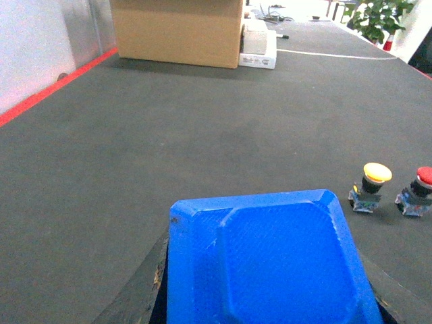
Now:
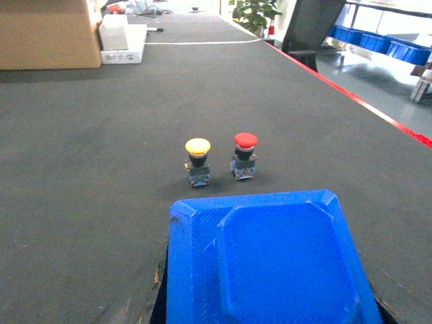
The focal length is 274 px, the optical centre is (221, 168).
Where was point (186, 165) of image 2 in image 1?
[356, 187]
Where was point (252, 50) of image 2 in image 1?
[388, 68]
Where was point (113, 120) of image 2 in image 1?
[259, 123]
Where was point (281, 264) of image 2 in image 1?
on the gripper
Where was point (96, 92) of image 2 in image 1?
[238, 93]
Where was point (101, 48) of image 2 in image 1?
[241, 51]
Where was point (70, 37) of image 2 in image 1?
[220, 38]
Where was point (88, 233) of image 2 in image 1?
hidden
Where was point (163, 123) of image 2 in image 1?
[309, 135]
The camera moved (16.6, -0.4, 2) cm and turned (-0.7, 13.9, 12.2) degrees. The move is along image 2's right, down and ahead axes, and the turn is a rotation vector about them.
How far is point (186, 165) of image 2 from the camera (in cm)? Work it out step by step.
Same point in image 1: (356, 187)
Lens distortion: small
Without the rotation = (356, 187) rotated by (0.7, -13.9, -12.2) degrees = (282, 162)
Parallax in x = 282 - 186 = 96 px
Pixels from centre = 282 - 221 = 61 px
Depth = (focal length × move right - pixels from centre × move ahead) / parallax = (274 × 16.6 - 61 × 2) / 96 = (4548.4 - 122) / 96 = 4426.4 / 96 = 46.1 cm
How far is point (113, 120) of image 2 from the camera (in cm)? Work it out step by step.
Same point in image 1: (259, 123)
Lens distortion: small
Without the rotation = (259, 123) rotated by (0.7, -13.9, -12.2) degrees = (182, 120)
Parallax in x = 182 - 113 = 69 px
Pixels from centre = 182 - 221 = -39 px
Depth = (focal length × move right - pixels from centre × move ahead) / parallax = (274 × 16.6 - (-39) × 2) / 69 = (4548.4 - (-78)) / 69 = 4626.4 / 69 = 67.0 cm
